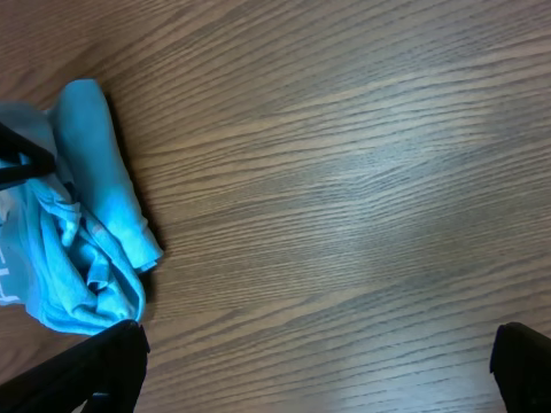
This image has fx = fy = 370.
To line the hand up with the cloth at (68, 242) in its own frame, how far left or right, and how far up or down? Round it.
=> Left by 21 centimetres, then down by 9 centimetres.
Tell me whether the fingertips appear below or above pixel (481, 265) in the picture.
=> Below.
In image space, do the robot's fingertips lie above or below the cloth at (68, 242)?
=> Below.
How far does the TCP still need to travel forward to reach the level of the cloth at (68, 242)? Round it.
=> Roughly 19 centimetres.
